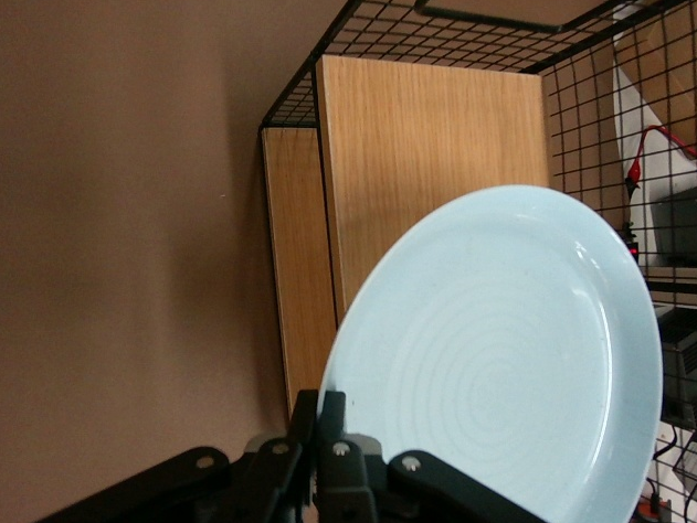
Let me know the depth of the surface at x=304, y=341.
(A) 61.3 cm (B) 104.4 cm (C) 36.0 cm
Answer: C
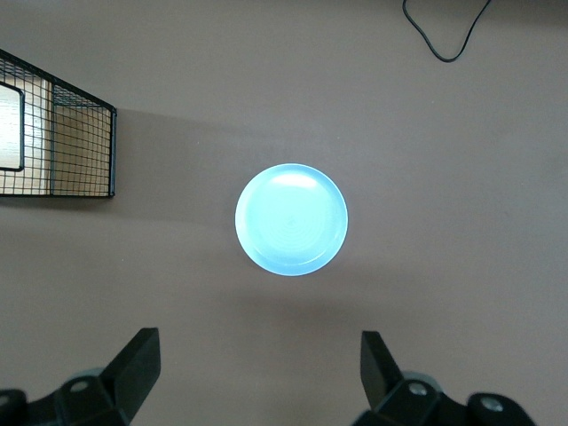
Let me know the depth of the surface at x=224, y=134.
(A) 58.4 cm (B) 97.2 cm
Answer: A
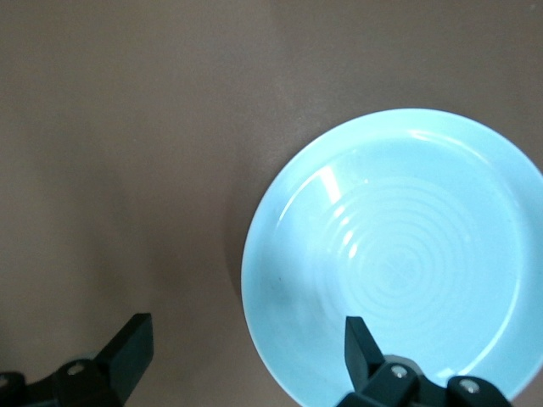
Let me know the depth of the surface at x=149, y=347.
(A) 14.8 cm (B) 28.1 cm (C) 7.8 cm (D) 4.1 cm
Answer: A
